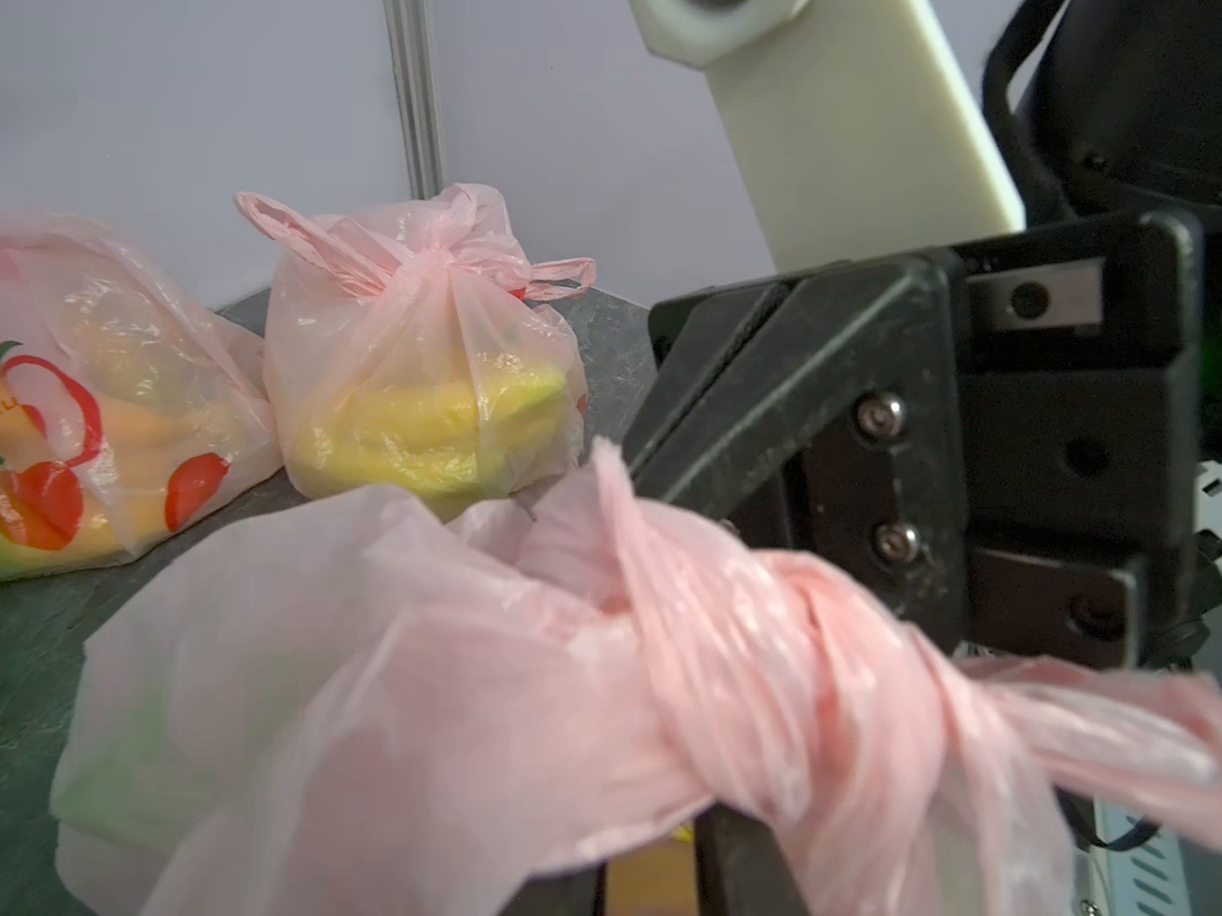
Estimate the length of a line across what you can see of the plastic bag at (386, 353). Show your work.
Physical span ≈ 20.1 cm
Opposite edges: (266, 359), (576, 345)
Span in pixels = √((576 - 266)² + (359 - 345)²) = 310 px
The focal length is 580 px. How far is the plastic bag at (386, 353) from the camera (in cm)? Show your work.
Depth = focal length × physical span / span in pixels = 580 × 20.1 / 310 = 37.6 cm
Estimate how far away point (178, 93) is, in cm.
51.9
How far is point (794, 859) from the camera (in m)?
0.067
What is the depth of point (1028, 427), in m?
0.087
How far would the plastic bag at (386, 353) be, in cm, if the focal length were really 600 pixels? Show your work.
Depth = focal length × physical span / span in pixels = 600 × 20.1 / 310 = 38.9 cm
